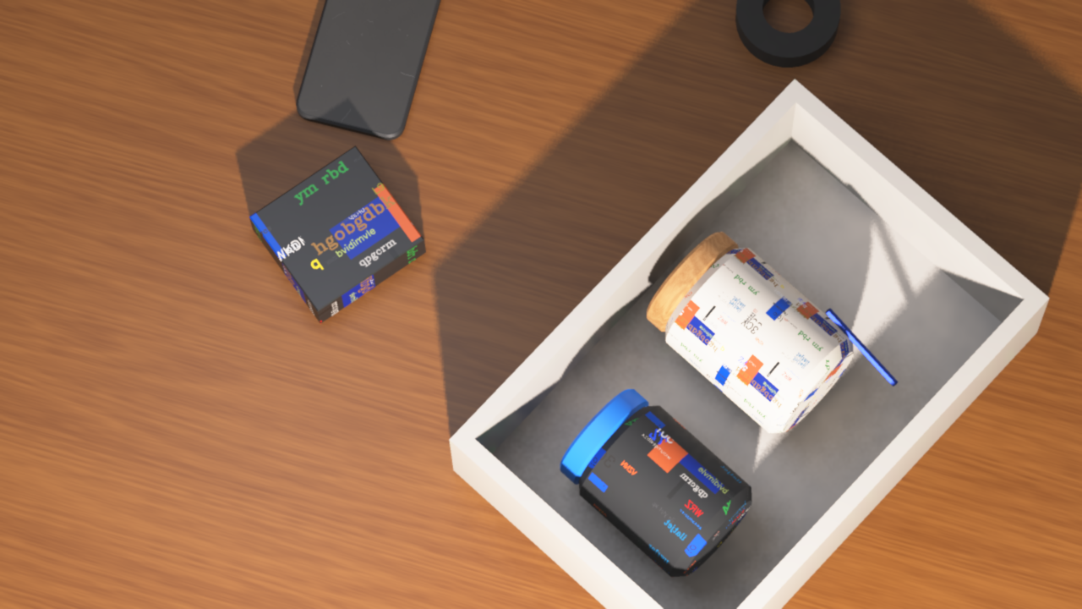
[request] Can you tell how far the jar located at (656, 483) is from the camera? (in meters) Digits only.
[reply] 2.48
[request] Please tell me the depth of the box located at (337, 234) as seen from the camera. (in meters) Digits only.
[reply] 2.57
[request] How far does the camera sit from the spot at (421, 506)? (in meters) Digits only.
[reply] 2.55
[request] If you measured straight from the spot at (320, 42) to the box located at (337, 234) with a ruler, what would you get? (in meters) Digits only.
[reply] 0.13
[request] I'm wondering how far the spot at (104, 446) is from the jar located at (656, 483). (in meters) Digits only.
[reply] 0.34
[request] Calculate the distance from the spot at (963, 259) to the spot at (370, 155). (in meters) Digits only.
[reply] 0.37
